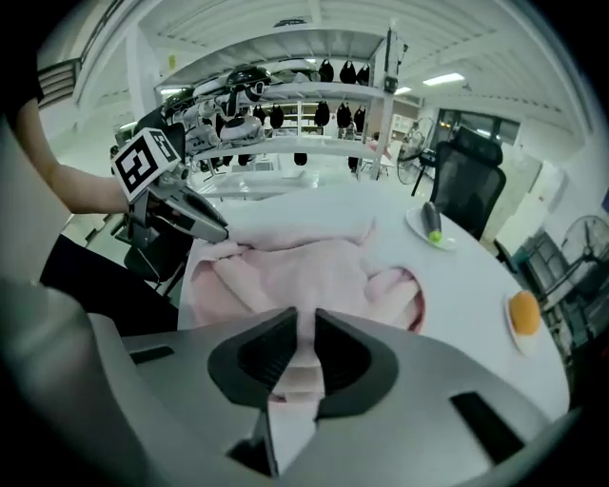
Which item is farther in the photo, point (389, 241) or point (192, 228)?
point (389, 241)

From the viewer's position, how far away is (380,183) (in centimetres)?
47.8

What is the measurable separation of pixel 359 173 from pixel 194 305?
1646 mm

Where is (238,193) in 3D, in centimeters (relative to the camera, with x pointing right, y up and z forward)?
(-62.8, 43.2, 121.4)

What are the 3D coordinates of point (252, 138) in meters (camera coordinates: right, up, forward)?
(-0.443, 0.841, 0.992)

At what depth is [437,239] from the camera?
0.738 feet

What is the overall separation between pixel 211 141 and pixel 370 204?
1.59 m

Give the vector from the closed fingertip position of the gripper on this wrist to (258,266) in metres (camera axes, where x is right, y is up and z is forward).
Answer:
(-0.058, 0.017, 0.079)

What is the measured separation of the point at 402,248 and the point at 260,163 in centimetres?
191.4

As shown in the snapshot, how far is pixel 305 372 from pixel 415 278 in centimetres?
20.4

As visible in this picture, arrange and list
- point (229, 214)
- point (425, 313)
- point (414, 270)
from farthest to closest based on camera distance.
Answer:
point (229, 214) > point (414, 270) > point (425, 313)

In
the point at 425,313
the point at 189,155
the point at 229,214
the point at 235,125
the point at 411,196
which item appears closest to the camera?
the point at 425,313

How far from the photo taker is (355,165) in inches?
55.24

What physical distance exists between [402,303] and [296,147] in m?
1.08

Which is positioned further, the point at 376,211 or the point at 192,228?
the point at 376,211

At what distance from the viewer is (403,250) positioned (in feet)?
0.80

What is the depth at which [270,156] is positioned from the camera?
1.98m

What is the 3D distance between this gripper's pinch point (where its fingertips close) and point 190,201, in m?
0.23

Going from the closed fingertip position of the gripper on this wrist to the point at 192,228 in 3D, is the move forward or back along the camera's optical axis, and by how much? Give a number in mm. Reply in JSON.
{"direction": "forward", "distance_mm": 56}

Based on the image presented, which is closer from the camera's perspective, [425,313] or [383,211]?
[425,313]

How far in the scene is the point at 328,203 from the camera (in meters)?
0.36

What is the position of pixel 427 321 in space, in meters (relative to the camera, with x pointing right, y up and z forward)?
(0.169, -0.113, 0.148)

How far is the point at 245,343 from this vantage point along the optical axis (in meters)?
0.06

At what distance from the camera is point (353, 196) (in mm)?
396

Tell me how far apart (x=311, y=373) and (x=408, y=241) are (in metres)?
0.29

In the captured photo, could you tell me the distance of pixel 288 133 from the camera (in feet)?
14.75

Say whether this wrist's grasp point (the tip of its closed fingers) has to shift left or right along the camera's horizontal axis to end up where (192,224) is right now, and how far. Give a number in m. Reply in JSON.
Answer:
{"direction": "left", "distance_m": 0.143}
